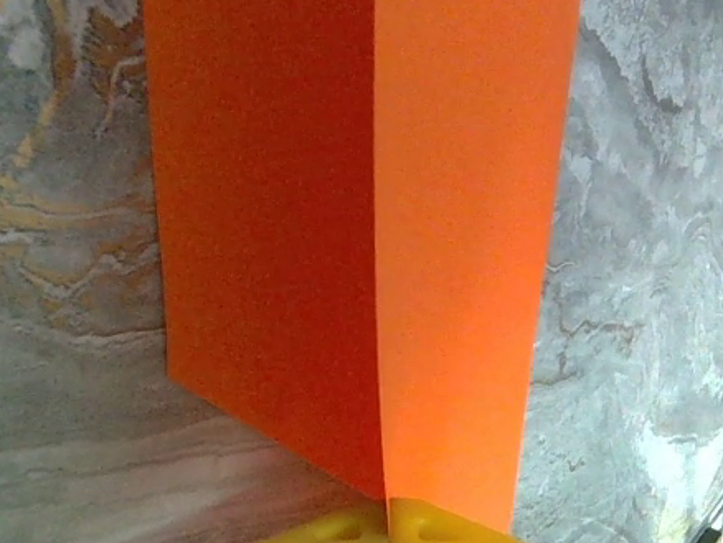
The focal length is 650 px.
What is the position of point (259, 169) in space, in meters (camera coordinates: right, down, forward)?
(-0.012, -0.012, 0.075)

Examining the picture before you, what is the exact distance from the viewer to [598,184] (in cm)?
17.9

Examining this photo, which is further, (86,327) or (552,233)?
(552,233)

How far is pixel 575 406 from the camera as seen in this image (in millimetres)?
209

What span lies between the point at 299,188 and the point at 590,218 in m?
0.130

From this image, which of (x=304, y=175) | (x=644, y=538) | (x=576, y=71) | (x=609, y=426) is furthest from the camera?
(x=644, y=538)

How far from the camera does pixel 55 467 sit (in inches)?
3.37

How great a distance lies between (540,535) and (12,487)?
0.183 meters

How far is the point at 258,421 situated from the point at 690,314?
0.247 meters

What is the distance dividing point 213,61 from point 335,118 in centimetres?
1.8

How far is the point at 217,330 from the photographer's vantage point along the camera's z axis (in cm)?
8.6

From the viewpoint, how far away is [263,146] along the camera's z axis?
0.074 meters

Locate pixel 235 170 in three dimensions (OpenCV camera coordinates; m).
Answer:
(-0.015, -0.012, 0.077)

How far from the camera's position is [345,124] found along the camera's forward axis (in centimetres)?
6.8

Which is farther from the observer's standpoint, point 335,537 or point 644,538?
point 644,538

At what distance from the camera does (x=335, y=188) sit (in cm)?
7.0

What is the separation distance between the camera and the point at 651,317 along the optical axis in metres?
0.240

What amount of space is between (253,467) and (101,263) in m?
0.047

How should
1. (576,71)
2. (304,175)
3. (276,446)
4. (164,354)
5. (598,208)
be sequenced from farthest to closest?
(598,208)
(576,71)
(276,446)
(164,354)
(304,175)

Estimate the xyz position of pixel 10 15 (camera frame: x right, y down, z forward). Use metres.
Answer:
(-0.037, -0.027, 0.070)

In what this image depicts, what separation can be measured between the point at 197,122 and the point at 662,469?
307 millimetres

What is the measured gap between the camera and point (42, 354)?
81mm

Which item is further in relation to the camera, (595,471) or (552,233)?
(595,471)
